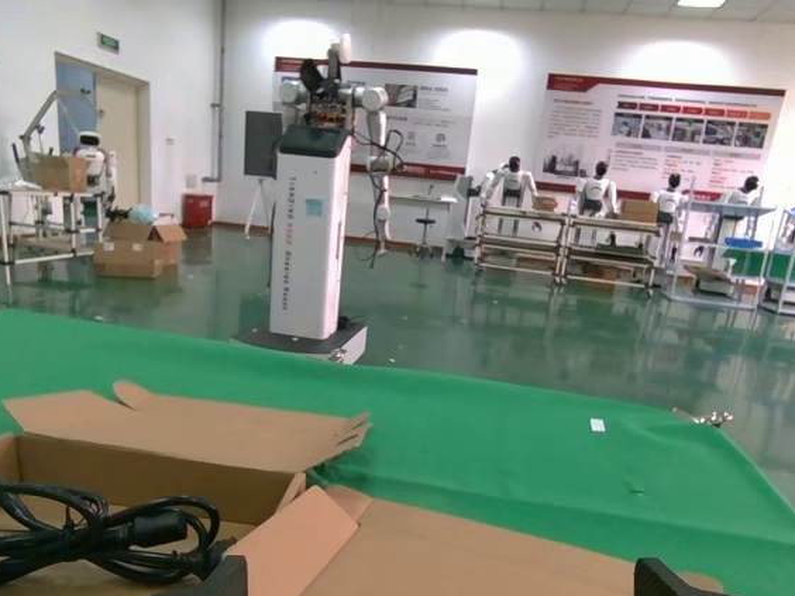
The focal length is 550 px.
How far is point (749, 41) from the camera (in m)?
5.697
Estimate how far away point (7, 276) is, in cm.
427.1
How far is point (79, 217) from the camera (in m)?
5.031
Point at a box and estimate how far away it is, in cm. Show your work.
Pixel: (55, 172)
Endpoints: (58, 191), (60, 157)
Size in pixels = √((60 - 58)² + (191 - 157)²) = 34 px
Actual size ≈ 28.5 cm
Distance from the camera = focal length × actual size / size in pixels = 550 × 28.5 / 34 = 461.0 cm
